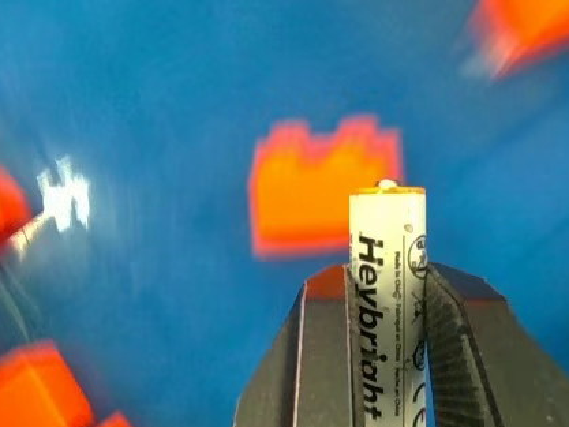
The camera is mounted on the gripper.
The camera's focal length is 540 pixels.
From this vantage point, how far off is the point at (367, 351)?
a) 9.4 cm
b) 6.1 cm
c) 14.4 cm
a) 9.4 cm

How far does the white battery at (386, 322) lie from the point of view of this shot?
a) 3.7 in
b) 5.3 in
a) 3.7 in

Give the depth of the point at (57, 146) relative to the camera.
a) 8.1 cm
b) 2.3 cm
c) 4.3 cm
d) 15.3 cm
d) 15.3 cm

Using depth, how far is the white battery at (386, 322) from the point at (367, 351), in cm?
0.6 cm

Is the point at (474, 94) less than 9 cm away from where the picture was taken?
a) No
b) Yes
a) No

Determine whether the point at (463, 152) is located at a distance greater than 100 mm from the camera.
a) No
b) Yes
b) Yes

